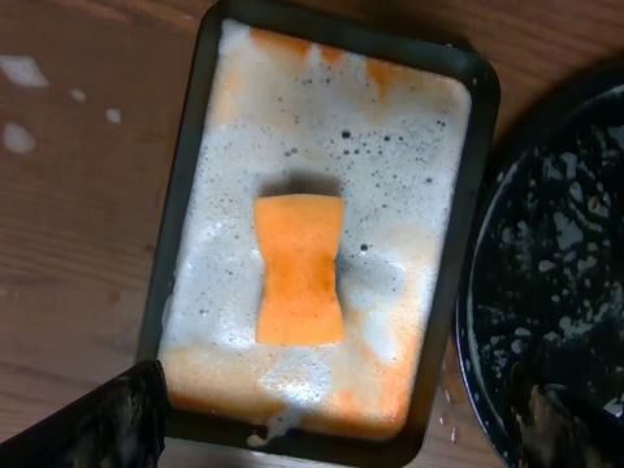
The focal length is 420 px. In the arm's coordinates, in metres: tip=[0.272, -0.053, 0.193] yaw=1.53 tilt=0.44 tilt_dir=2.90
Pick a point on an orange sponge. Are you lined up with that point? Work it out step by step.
Orange sponge: pixel (300, 271)
Where the gripper would land: (308, 280)
Error right in the picture ≈ -0.004 m
Error up in the picture ≈ 0.006 m
Picture right, in the arm's axes = (cos(yaw), sin(yaw)) = (cos(1.53), sin(1.53)) = (0.041, 0.999)
Picture up, in the arm's axes = (-sin(yaw), cos(yaw)) = (-0.999, 0.041)
Move = error right × picture right + error up × picture up = -0.004 × (0.041, 0.999) + 0.006 × (-0.999, 0.041) = (-0.006, -0.004) m
Goal = tip + move = (0.272, -0.053) + (-0.006, -0.004) = (0.266, -0.057) m
Distance to move = √((-0.006)² + (-0.004)²) = 0.007 m
Lined up (within 0.02 m)? 0.007 < 0.02, so yes
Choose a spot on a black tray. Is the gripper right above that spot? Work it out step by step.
Black tray: pixel (605, 260)
Where the gripper would land: (308, 280)
Error right in the picture ≈ 0.218 m
Error up in the picture ≈ 0.012 m
Picture right, in the arm's axes = (cos(yaw), sin(yaw)) = (cos(1.53), sin(1.53)) = (0.041, 0.999)
Picture up, in the arm's axes = (-sin(yaw), cos(yaw)) = (-0.999, 0.041)
Move = error right × picture right + error up × picture up = 0.218 × (0.041, 0.999) + 0.012 × (-0.999, 0.041) = (-0.003, 0.218) m
Goal = tip + move = (0.272, -0.053) + (-0.003, 0.218) = (0.269, 0.165) m
Distance to move = √((-0.003)² + 0.218²) = 0.218 m
Lined up (within 0.02 m)? 0.218 ≥ 0.02, so no
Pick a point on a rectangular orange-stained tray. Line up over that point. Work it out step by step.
Rectangular orange-stained tray: pixel (473, 195)
Where the gripper would land: (308, 280)
Error right in the picture ≈ 0.114 m
Error up in the picture ≈ 0.057 m
Picture right, in the arm's axes = (cos(yaw), sin(yaw)) = (cos(1.53), sin(1.53)) = (0.041, 0.999)
Picture up, in the arm's axes = (-sin(yaw), cos(yaw)) = (-0.999, 0.041)
Move = error right × picture right + error up × picture up = 0.114 × (0.041, 0.999) + 0.057 × (-0.999, 0.041) = (-0.052, 0.116) m
Goal = tip + move = (0.272, -0.053) + (-0.052, 0.116) = (0.220, 0.063) m
Distance to move = √((-0.052)² + 0.116²) = 0.127 m
Already lined up (within 0.02 m)? 0.127 ≥ 0.02, so no
